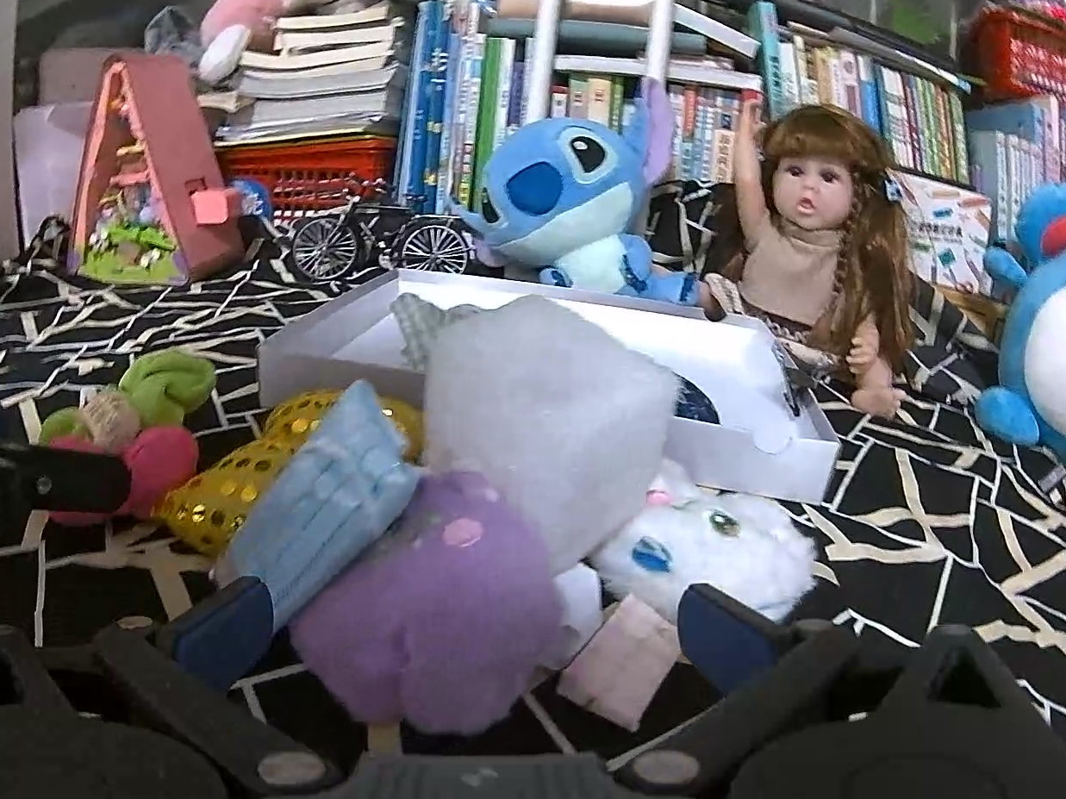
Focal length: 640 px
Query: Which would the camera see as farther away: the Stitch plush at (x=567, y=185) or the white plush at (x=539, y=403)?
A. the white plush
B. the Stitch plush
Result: B.
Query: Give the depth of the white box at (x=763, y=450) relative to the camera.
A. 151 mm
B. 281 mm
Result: B.
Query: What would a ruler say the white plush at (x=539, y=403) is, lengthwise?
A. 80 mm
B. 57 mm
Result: A.
